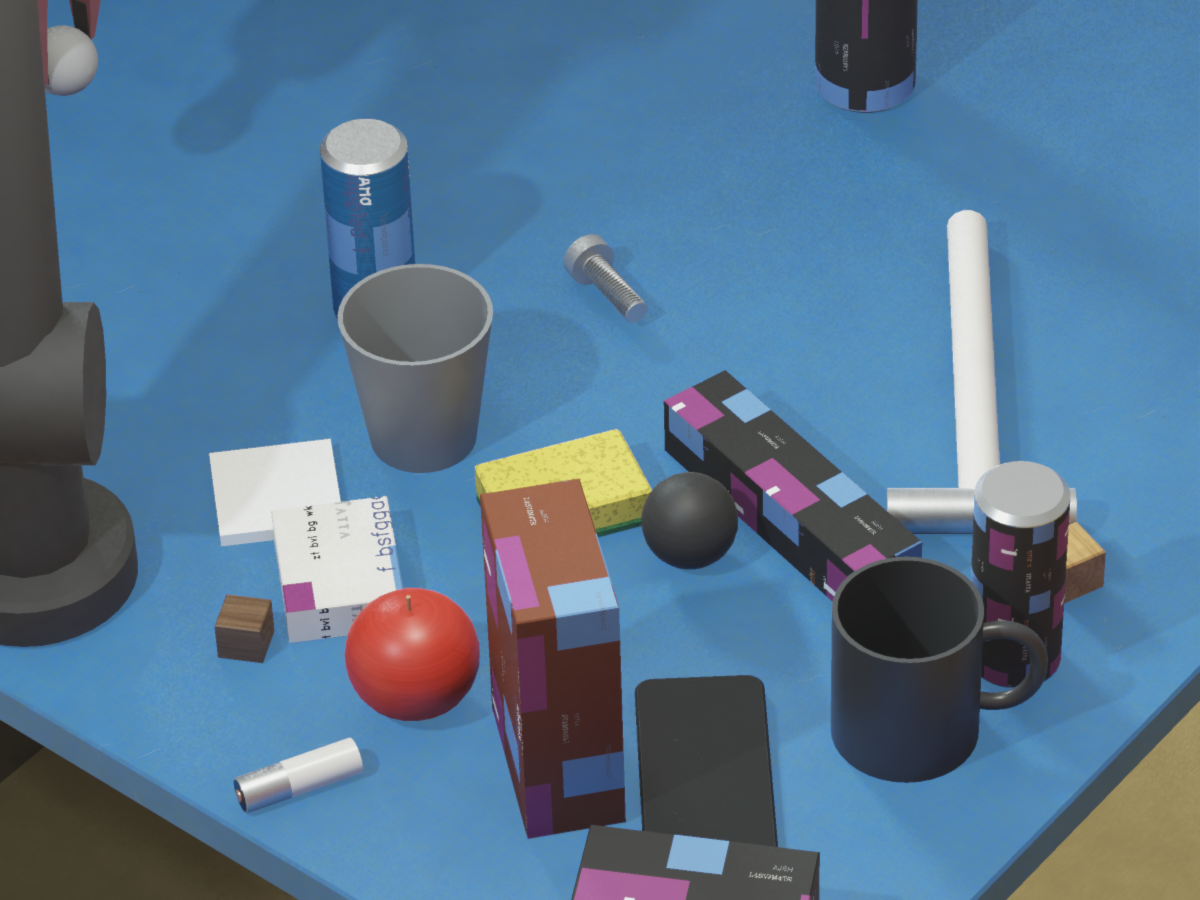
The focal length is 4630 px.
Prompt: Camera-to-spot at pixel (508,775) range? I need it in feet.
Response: 8.5 ft.

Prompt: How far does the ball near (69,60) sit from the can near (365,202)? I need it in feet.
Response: 0.7 ft.

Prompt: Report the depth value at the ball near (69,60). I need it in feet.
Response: 9.2 ft.

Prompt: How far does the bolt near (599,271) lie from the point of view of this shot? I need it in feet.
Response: 9.5 ft.

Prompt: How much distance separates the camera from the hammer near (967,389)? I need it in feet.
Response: 9.1 ft.

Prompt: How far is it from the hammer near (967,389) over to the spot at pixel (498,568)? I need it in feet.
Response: 1.4 ft.

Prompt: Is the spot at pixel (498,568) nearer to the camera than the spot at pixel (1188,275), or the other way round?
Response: The spot at pixel (498,568).

